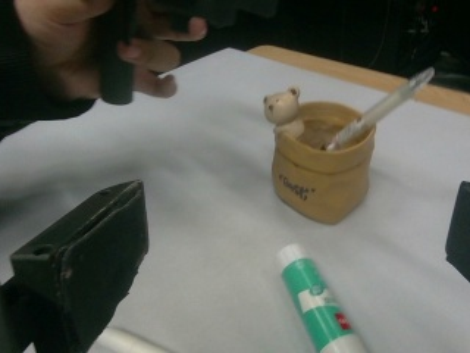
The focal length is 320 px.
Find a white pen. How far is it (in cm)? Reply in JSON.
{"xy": [406, 91], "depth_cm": 22.1}
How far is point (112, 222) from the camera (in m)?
0.07
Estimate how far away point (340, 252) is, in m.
0.25
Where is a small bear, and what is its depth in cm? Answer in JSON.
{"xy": [281, 102], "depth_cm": 23.4}
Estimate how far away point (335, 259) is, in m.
0.24
